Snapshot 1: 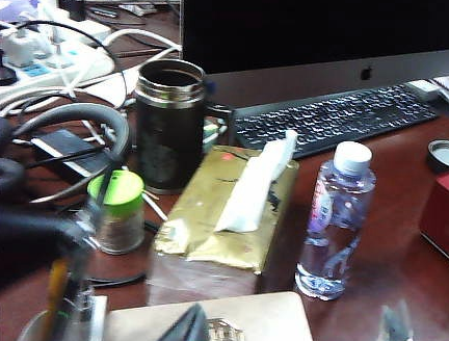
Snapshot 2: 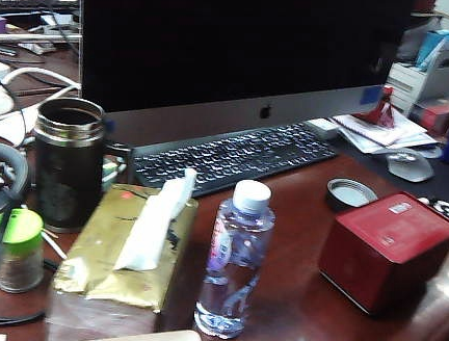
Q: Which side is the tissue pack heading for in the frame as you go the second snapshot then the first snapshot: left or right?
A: right
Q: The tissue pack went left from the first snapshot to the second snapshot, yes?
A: yes
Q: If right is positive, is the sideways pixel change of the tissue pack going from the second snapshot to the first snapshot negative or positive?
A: positive
